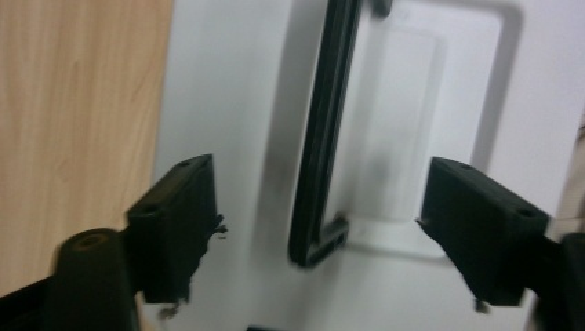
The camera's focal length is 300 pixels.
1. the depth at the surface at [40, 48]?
27.4cm
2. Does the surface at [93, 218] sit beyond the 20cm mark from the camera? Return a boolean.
true
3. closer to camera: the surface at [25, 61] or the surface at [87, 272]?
the surface at [87, 272]
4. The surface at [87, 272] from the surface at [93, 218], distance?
27.5cm
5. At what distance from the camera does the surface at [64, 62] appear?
27.4cm
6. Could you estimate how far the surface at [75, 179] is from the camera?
28.2cm
